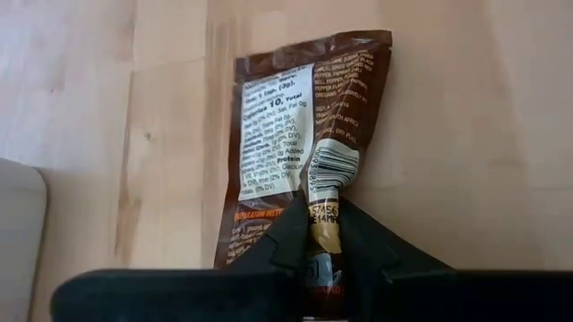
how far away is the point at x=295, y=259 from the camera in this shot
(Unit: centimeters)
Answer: approximately 6.2 cm
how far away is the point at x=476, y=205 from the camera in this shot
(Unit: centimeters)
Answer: approximately 11.4 cm
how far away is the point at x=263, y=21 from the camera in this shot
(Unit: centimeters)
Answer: approximately 15.5 cm
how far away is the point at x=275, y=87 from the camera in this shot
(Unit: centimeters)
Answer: approximately 12.3 cm
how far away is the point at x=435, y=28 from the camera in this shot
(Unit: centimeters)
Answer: approximately 13.4 cm
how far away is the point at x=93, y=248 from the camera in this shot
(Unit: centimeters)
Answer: approximately 14.6 cm
